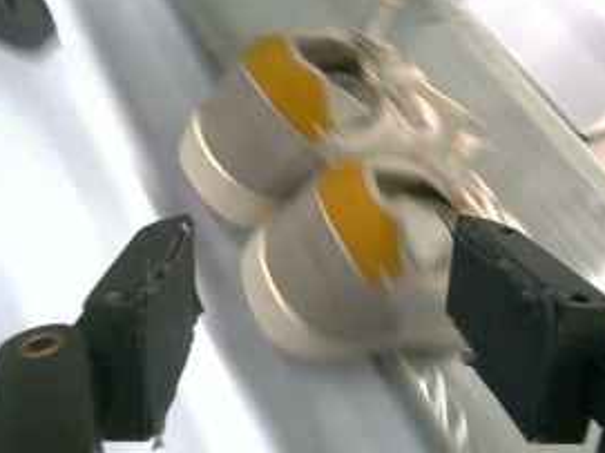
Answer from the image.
(1) Depth reading at the point at 423,407 (m)?
Solution: 0.209 metres.
(2) please estimate depth for the point at 269,422
Measure in m.
Solution: 0.185 metres.
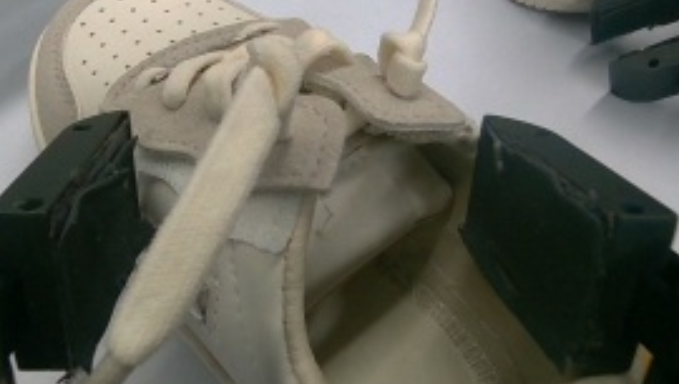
(3) Depth reading at the point at 139,156 (m)?
Solution: 0.090 metres.
(4) please estimate depth for the point at 280,232
Measure in m.
Solution: 0.086 metres.
